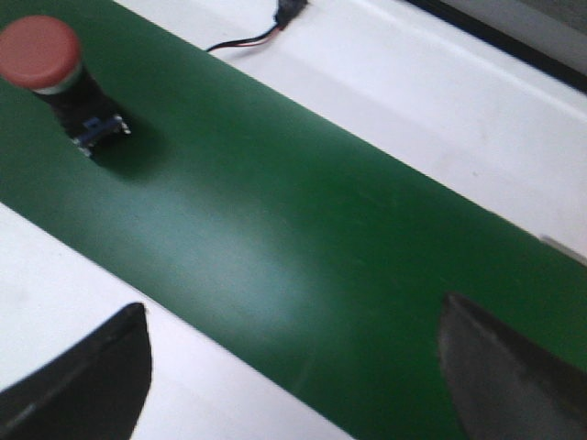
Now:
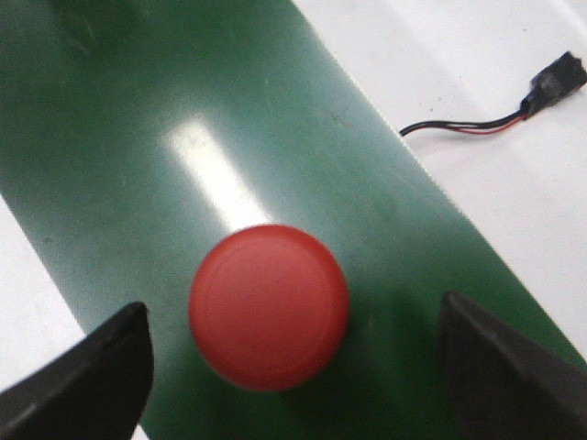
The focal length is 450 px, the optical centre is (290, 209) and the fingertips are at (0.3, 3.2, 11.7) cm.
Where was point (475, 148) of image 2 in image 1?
[260, 56]
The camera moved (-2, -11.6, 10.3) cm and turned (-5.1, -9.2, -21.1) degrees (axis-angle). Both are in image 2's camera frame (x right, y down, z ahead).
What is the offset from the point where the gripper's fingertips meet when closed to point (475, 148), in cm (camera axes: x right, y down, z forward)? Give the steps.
In image 1: (260, 56)
Lens distortion: small
Without the rotation = (260, 56) rotated by (5.1, 9.2, 21.1) degrees = (399, 21)
Disparity in y = 21 - 148 = -127 px
Pixels from centre = 21 - 209 = -188 px
Depth = (focal length · move down - pixels from centre · move ahead) / disparity = (450 · (-11.6) - (-188) · 10.3) / (-127) = (-5220 - (-1936.4)) / (-127) = -3283.6 / (-127) = 25.9 cm
Right of the camera = (x - centre x) · depth / focal length = (475 - 290) · 25.9 / 450 = 10.6 cm
Down from the camera = (y - centre y) · depth / focal length = (148 - 209) · 25.9 / 450 = -3.5 cm
From the fingertips = (right, down, depth) - fingertips = (10.6, -3.5, 25.9) - (0.3, 3.2, 11.7) = (10.3, -6.7, 14.2) cm
Would the fingertips close on that exact spot? no
